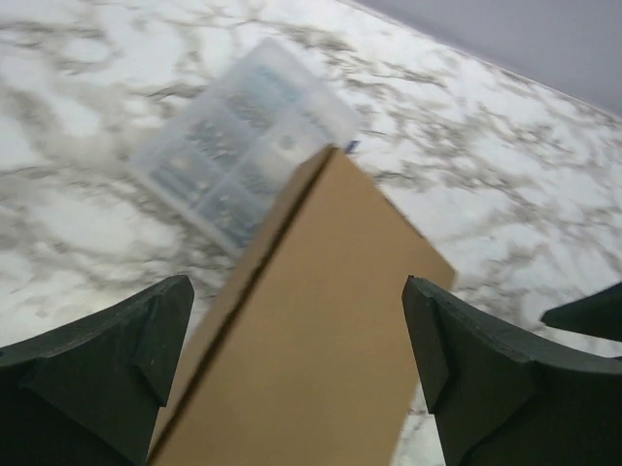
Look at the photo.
Find the distance between pixel x=424, y=361 and pixel x=184, y=272. (in centimetres) Roughly is fine. Format: JSON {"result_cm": 26}
what is distance of pixel x=576, y=348 to the camera
(in centimetres) Roughly is fine. Format: JSON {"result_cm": 50}
What's the camera depth reading for pixel x=300, y=14 (centimetres)? Roughly is fine. Format: JSON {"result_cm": 47}
Pixel x=37, y=415 and pixel x=223, y=334: distance (centimetres)? Roughly is fine. Format: JSON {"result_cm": 17}
